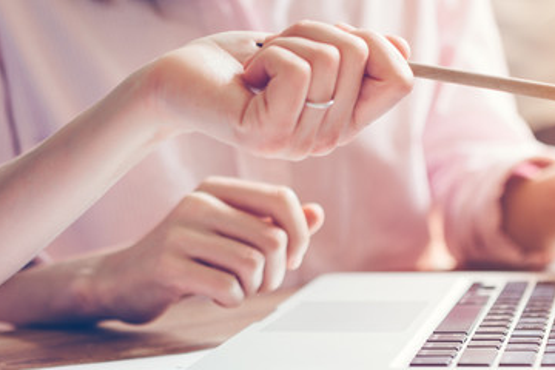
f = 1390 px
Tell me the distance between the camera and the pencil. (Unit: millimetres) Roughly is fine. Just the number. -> 627
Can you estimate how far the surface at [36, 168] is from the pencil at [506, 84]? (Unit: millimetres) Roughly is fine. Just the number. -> 224
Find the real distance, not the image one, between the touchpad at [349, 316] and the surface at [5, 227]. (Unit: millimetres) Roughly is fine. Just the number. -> 174
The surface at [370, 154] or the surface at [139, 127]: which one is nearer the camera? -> surface at [139, 127]
